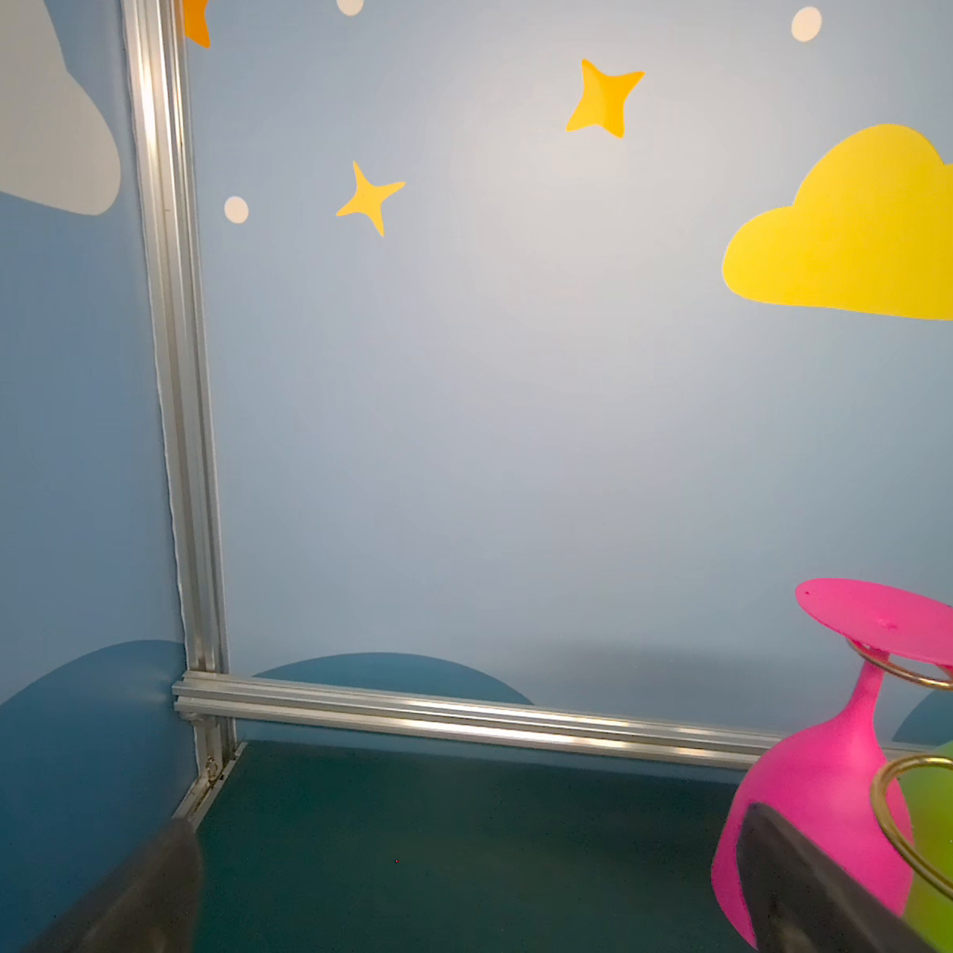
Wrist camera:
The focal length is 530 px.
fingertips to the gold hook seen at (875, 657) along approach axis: 11.2 centimetres
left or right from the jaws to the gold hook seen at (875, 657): Right
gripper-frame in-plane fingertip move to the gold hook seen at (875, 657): 17.1 centimetres right; 5.4 centimetres down
